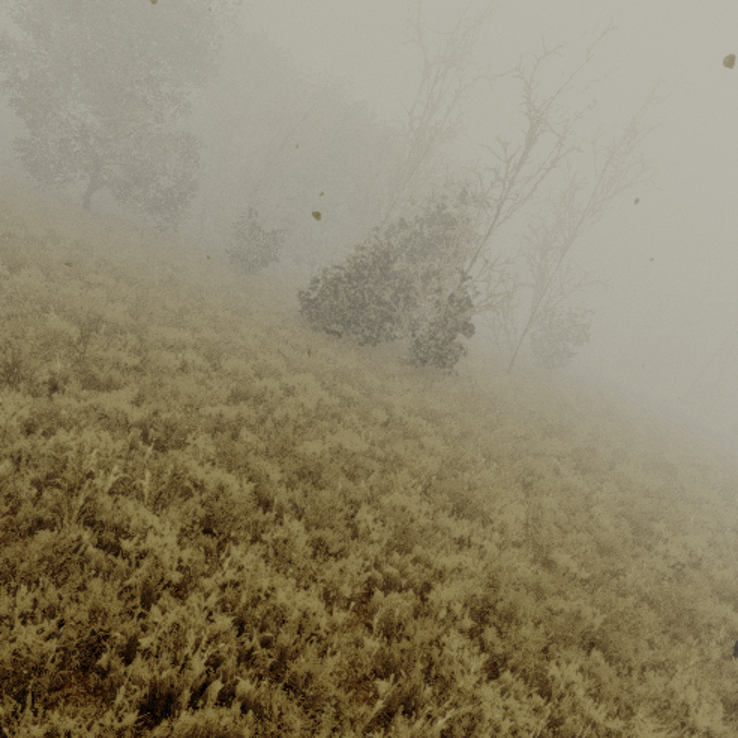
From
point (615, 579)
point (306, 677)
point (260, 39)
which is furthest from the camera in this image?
point (260, 39)

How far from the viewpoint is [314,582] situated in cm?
448

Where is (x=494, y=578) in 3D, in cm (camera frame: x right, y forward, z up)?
(158, 577, -263)

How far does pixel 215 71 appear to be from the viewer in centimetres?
2746

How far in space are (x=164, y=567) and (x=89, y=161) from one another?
25530 millimetres

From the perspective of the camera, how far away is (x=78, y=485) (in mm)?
4423

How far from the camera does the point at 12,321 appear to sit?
798 cm

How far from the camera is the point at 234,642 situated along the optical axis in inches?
146

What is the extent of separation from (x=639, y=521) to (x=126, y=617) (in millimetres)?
9181

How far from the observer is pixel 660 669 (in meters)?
5.21

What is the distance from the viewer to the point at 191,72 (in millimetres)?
27541

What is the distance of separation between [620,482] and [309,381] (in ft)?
25.8

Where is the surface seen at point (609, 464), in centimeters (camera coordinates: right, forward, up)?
(698, 1344, -278)

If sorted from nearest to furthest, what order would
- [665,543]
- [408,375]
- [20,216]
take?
[665,543] < [408,375] < [20,216]

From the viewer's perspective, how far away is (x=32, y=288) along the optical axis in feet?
32.8

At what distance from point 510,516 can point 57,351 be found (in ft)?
25.4

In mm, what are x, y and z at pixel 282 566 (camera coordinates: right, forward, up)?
(-810, 4445, -1878)

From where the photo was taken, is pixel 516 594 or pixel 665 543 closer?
pixel 516 594

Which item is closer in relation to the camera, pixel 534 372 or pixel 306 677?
pixel 306 677

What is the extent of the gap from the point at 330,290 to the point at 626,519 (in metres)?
11.4

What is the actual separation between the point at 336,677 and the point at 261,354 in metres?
8.51

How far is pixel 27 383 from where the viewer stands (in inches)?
266

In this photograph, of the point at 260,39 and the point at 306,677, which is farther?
the point at 260,39
